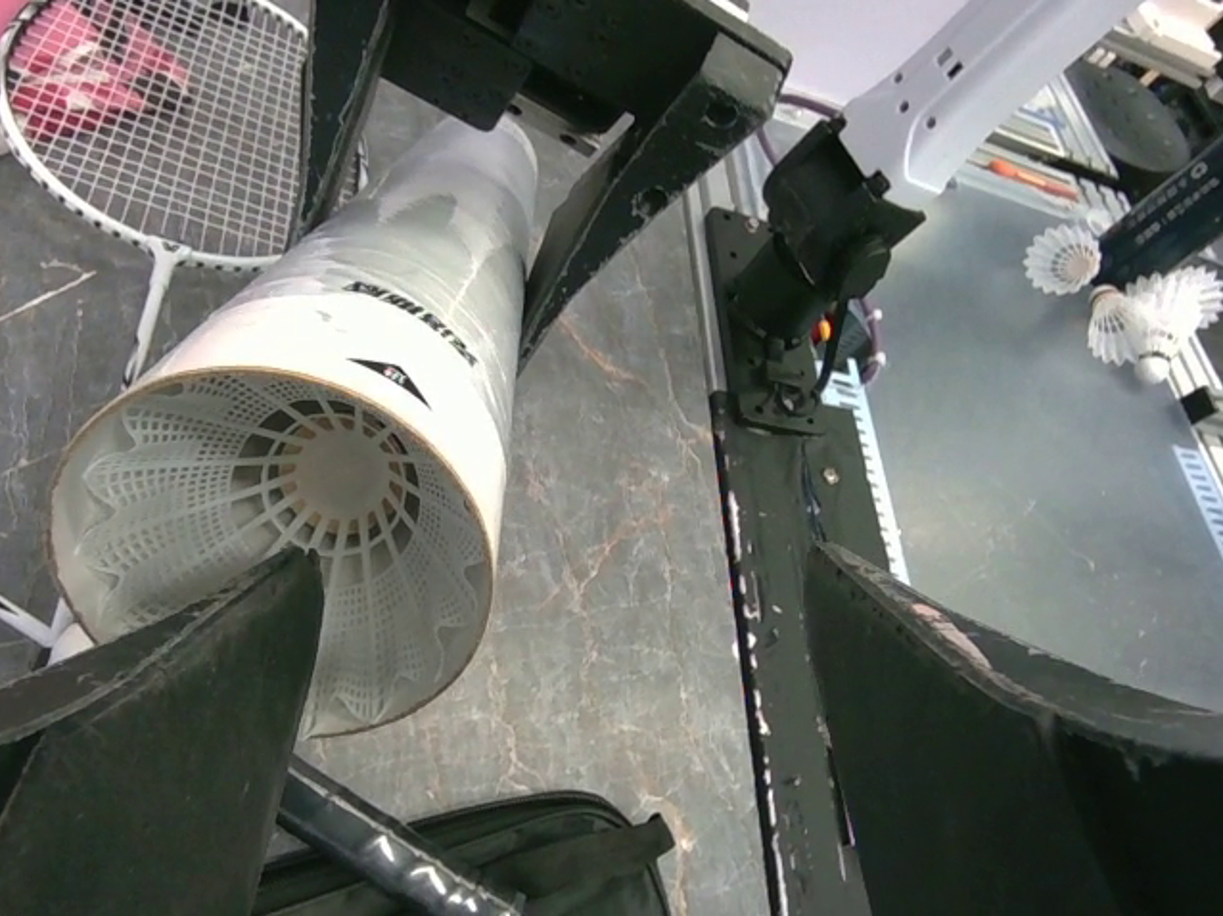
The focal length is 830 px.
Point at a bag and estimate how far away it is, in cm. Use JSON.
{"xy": [554, 847], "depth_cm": 35.5}
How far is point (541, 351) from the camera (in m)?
0.522
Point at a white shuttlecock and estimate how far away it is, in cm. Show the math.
Location: (1062, 253)
Edge pixels: (1061, 225), (1061, 294)
Size in the image = 294 − 225 = 69 px
Actual size ≈ 6.5 cm
Distance from the camera = focal length × actual size / size in the image = 830 × 6.5 / 69 = 78.2 cm
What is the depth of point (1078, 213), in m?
0.889
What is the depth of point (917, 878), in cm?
10.0
